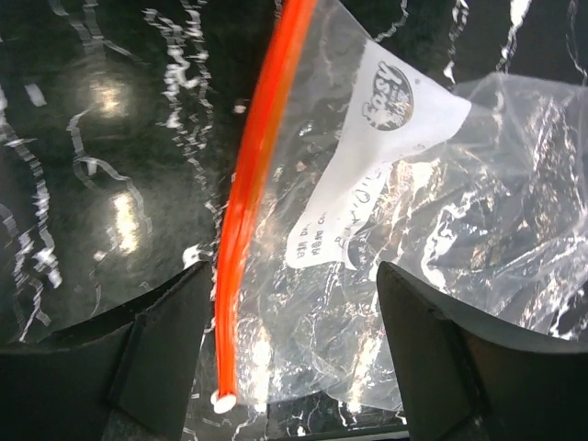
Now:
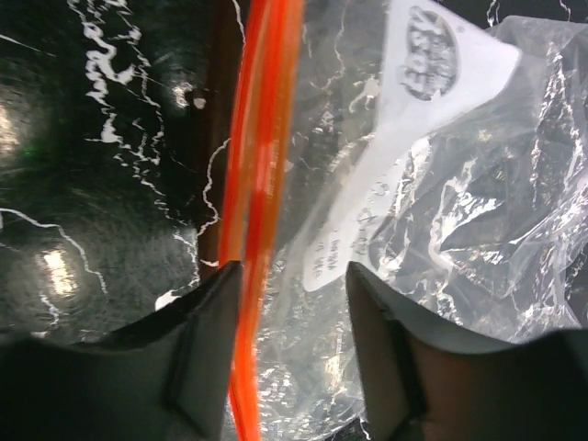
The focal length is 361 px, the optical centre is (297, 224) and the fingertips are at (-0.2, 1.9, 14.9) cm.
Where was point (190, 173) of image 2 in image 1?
[225, 159]
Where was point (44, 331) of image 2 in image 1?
[104, 254]
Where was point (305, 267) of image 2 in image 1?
[288, 246]
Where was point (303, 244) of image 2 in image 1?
[287, 227]
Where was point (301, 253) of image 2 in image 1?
[285, 234]
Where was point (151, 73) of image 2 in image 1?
[210, 83]
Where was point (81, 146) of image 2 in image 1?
[152, 127]
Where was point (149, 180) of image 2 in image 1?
[196, 158]
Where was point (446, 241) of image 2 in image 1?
[439, 259]
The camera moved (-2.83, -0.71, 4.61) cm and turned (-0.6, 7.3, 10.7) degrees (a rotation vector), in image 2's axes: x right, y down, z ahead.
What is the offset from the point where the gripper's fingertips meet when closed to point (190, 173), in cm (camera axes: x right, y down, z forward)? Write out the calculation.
Same point in image 1: (225, 159)
Lens distortion: small
Without the rotation = (225, 159) rotated by (0.6, -7.3, -10.7) degrees = (164, 172)
Disparity in x = 164 - 190 = -26 px
Pixels from centre = 164 - 297 = -133 px
Depth = (focal length * move right - pixels from centre * move ahead) / disparity = (361 * (-2.83) - (-133) * 4.61) / (-26) = (-1021.63 - (-613.13)) / (-26) = -408.5 / (-26) = 15.7 cm
Right of the camera = (x - centre x) * depth / focal length = (190 - 297) * 15.7 / 361 = -4.7 cm
Down from the camera = (y - centre y) * depth / focal length = (173 - 224) * 15.7 / 361 = -2.2 cm
From the fingertips = (right, down, depth) - fingertips = (-4.7, -2.2, 15.7) - (-0.2, 1.9, 14.9) = (-4.5, -4.1, 0.8) cm
Between the fingers? no
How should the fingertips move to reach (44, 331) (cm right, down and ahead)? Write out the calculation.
Same point in image 1: (104, 254)
Lens distortion: small
Without the rotation = (104, 254) rotated by (0.6, -7.3, -10.7) degrees = (50, 295)
Disparity in y = 295 - 331 = -36 px
Pixels from centre = 295 - 224 = 71 px
Depth = (focal length * move down - pixels from centre * move ahead) / disparity = (361 * (-0.71) - 71 * 4.61) / (-36) = (-256.31 - 327.31) / (-36) = -583.62 / (-36) = 16.2 cm
Right of the camera: about -11.5 cm
Down from the camera: about 4.9 cm
From the fingertips = (right, down, depth) - fingertips = (-11.5, 4.9, 16.2) - (-0.2, 1.9, 14.9) = (-11.3, 3.0, 1.3) cm
Between the fingers? no
